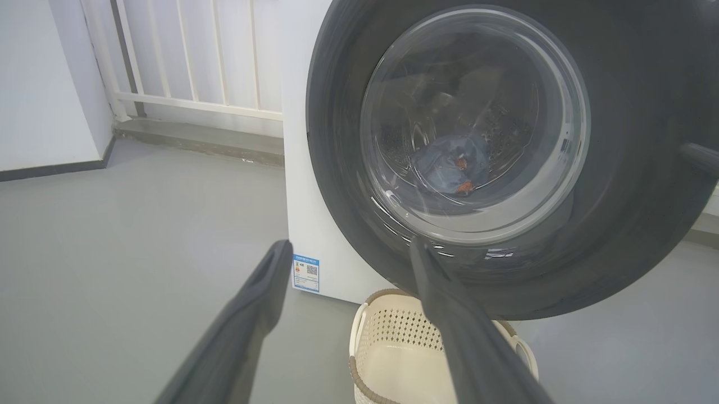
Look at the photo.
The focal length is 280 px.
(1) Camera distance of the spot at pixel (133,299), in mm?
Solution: 650 millimetres from the camera.
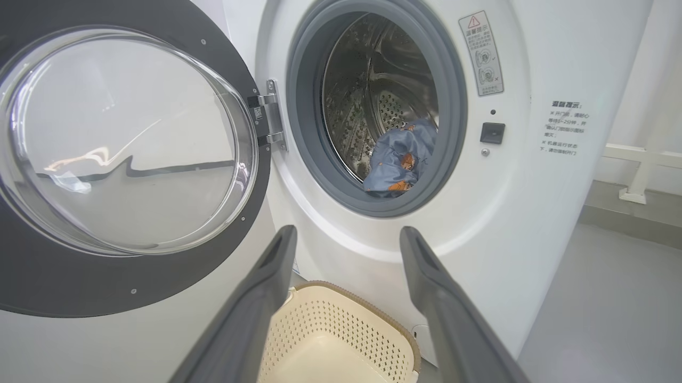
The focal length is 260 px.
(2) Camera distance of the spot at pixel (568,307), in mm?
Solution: 606 millimetres from the camera.
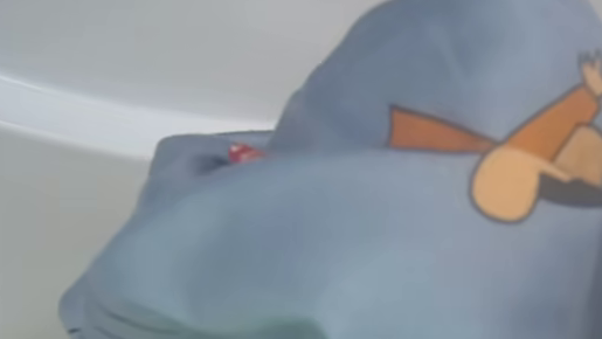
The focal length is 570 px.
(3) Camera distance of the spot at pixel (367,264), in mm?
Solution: 67 millimetres from the camera.
